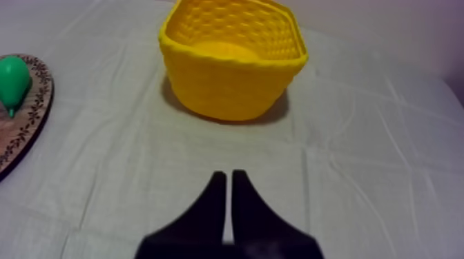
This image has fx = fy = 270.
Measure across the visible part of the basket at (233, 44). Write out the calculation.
Physical size ≈ 15.9 cm
Opposite edges: (164, 60), (306, 60)
Apparent size = 306 - 164 = 142 px
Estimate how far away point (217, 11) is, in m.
0.40
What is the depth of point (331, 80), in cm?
44.6
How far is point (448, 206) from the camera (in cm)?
31.0
